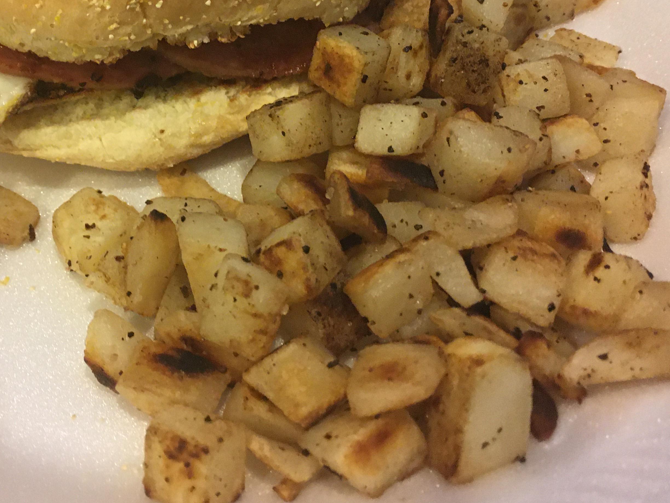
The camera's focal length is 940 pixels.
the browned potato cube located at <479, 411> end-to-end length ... 2 cm
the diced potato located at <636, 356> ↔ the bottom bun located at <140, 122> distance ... 10 cm
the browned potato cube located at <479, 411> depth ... 14 cm
